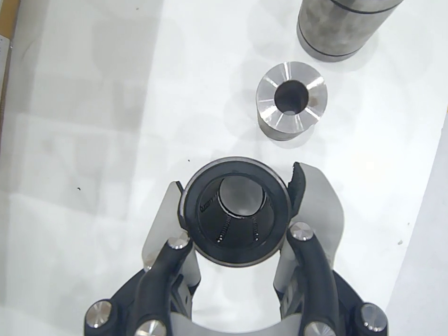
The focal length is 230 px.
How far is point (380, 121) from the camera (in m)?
0.161
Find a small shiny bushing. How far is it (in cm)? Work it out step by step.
Pixel: (291, 101)
Endpoints: (287, 61), (296, 136)
Size in the image = √((296 - 287)² + (136 - 61)²) = 76 px
True size ≈ 3.9 cm
Depth = focal length × true size / size in the image = 230 × 3.9 / 76 = 11.8 cm
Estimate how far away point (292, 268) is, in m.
0.085
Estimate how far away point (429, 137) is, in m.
0.158
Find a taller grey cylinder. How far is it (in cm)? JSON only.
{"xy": [353, 9], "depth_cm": 10.3}
